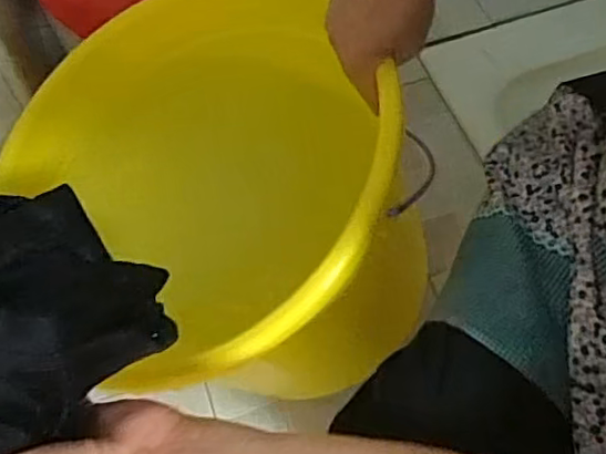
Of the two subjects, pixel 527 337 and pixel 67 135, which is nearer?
pixel 527 337

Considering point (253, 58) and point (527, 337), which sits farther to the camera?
point (253, 58)

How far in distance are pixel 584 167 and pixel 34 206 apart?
0.315 m

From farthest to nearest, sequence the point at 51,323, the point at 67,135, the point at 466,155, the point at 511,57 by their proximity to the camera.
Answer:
the point at 511,57, the point at 466,155, the point at 67,135, the point at 51,323

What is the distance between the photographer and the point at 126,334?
1.208 feet

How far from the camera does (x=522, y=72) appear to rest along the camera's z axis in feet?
3.633

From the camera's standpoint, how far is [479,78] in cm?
110.2

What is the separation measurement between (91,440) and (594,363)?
246mm

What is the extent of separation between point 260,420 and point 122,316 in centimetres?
46.2

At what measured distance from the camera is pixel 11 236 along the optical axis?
35.6 centimetres

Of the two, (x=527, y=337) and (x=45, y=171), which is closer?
(x=527, y=337)

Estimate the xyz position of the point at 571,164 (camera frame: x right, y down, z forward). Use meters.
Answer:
(0.165, -0.039, 0.401)

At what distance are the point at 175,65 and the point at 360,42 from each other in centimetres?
24.1

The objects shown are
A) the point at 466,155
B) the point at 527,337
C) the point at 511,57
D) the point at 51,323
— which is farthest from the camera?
the point at 511,57

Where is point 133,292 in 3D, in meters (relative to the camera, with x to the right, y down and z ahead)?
(-0.094, 0.035, 0.393)

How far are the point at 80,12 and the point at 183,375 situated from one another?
0.526 metres

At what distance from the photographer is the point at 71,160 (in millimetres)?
674

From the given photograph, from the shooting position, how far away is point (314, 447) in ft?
1.039

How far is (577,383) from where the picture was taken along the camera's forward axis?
347 millimetres

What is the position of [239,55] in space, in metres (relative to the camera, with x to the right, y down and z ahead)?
(-0.062, -0.174, 0.675)

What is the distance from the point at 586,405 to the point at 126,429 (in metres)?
0.226

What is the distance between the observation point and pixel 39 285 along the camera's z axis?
13.49 inches

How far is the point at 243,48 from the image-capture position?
670 mm
